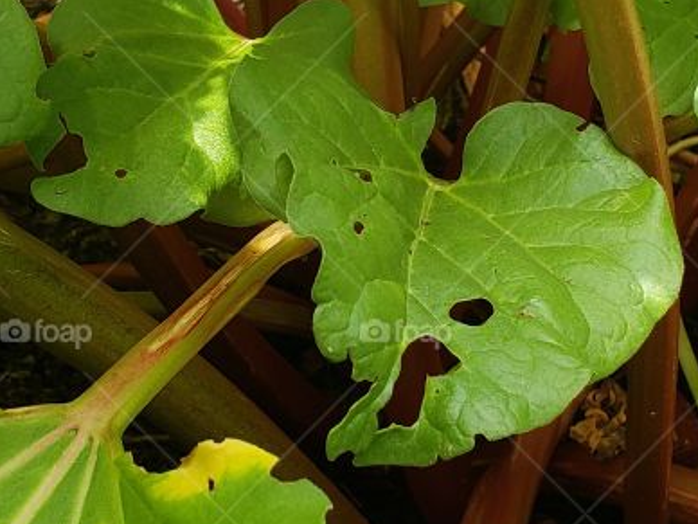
<question>Before I pick it up, is the large green leaf at pixel [373, 207] wider than 9 in?
[A] Yes [B] No</question>
<answer>B</answer>
<question>Give an estimate of the overall length of the large green leaf at pixel [373, 207].
[A] 7 in [B] 13 in</question>
<answer>A</answer>
<question>What depth does the camera see the large green leaf at pixel [373, 207] at?
[A] 12 in [B] 8 in [C] 27 in [D] 18 in</question>
<answer>C</answer>
